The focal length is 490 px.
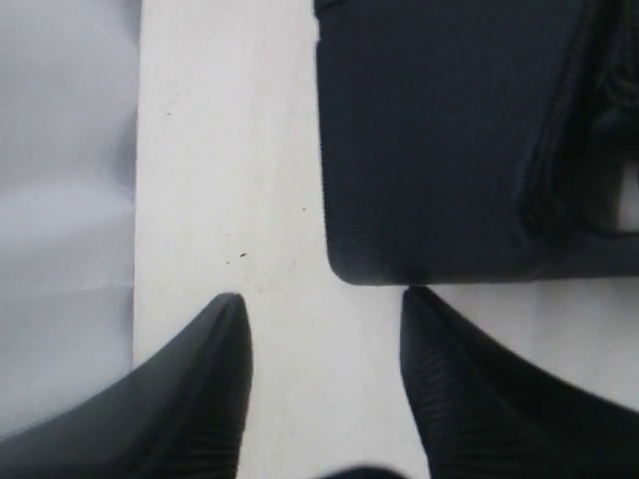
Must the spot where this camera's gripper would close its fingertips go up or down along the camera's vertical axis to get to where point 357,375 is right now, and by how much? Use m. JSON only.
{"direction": "down", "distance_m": 0.052}

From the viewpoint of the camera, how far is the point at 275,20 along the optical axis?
0.995 feet

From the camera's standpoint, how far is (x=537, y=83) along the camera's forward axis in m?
0.14

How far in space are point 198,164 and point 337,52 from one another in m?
0.19

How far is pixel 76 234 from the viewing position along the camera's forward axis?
1.233 ft

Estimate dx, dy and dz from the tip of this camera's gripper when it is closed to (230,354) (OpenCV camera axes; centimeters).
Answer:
(-2.0, -0.3, -1.6)

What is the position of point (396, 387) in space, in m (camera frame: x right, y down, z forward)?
(0.040, 0.086, 0.248)

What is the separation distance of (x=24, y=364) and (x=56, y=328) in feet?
0.10

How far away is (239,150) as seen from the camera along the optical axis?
0.32 m

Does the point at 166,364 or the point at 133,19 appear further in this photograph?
the point at 133,19

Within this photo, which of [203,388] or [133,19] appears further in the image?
[133,19]

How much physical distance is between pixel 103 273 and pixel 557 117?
35.2cm

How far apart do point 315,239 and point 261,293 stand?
56mm

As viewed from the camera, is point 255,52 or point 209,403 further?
point 255,52

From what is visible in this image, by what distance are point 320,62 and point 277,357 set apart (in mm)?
181

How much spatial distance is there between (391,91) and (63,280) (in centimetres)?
30.4

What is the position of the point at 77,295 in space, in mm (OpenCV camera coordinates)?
(-182, 60, 376)

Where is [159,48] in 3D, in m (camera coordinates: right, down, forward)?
(-0.123, -0.131, 0.384)

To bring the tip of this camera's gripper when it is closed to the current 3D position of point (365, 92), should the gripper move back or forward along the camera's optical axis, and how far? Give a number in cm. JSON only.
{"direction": "forward", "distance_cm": 6.2}

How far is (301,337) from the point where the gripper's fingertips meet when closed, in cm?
17.0

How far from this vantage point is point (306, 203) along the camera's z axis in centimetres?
28.4

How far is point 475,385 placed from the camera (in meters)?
0.07

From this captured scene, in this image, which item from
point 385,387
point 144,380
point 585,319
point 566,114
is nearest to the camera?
point 144,380

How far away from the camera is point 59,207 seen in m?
0.37

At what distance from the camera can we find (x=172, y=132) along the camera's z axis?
372mm

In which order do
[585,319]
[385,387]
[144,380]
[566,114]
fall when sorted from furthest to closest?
1. [385,387]
2. [585,319]
3. [566,114]
4. [144,380]

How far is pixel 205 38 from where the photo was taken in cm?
34.7
